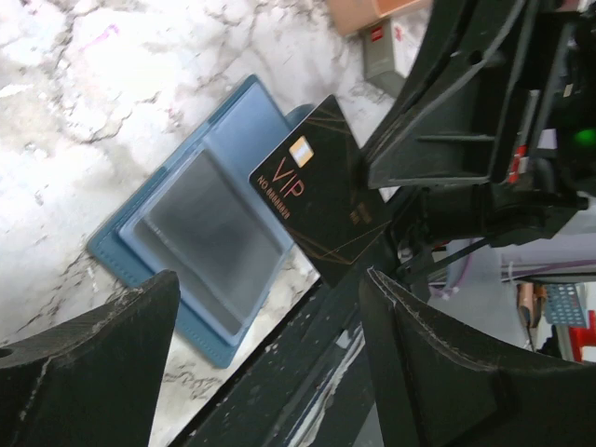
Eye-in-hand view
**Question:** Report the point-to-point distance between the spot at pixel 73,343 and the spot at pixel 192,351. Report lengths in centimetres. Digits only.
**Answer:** 14.2

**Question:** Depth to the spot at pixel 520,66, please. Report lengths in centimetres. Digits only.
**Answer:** 20.6

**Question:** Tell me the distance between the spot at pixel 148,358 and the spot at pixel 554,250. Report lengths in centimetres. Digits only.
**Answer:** 75.3

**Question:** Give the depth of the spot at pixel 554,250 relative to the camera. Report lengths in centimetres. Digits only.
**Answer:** 69.1

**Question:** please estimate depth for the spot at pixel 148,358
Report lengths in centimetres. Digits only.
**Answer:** 11.1

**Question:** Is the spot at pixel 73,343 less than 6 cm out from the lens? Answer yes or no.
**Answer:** no

